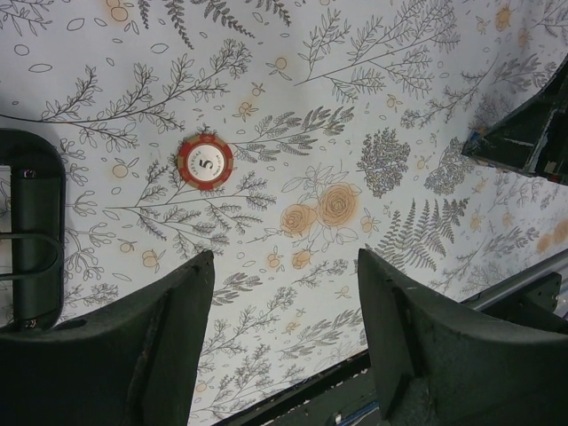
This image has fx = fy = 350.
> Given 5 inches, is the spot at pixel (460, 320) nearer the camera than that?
yep
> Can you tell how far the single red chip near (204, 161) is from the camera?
From where the picture was taken, the single red chip near (204, 161) is about 9.7 inches away.
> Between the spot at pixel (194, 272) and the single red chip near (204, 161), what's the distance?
The distance separating the spot at pixel (194, 272) and the single red chip near (204, 161) is roughly 5.7 inches.
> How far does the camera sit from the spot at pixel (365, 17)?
Judging by eye, the spot at pixel (365, 17) is 10.5 inches from the camera.
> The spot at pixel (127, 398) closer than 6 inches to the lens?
yep
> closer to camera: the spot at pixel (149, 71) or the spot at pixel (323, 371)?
The spot at pixel (149, 71) and the spot at pixel (323, 371) differ in depth, and the closer of them is the spot at pixel (149, 71).
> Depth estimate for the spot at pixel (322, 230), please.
Seen from the camera, the spot at pixel (322, 230) lies at a depth of 12.3 inches.
